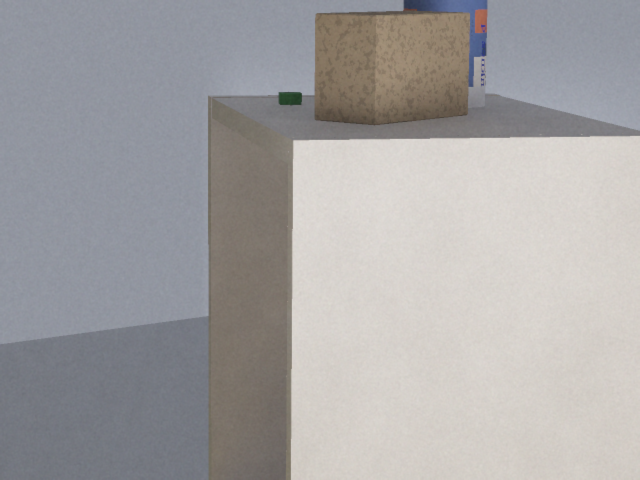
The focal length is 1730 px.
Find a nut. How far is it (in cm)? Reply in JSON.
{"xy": [290, 98], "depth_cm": 125.9}
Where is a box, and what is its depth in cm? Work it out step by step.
Pixel: (391, 66)
Edge pixels: (392, 11), (392, 122)
Apparent size = 122 - 11 = 111 px
Physical size ≈ 7.2 cm
Distance = focal length * physical size / apparent size = 1730 * 7.2 / 111 = 112.2 cm
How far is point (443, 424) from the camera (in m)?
1.058
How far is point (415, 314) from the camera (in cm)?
104.3
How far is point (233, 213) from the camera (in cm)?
133.9
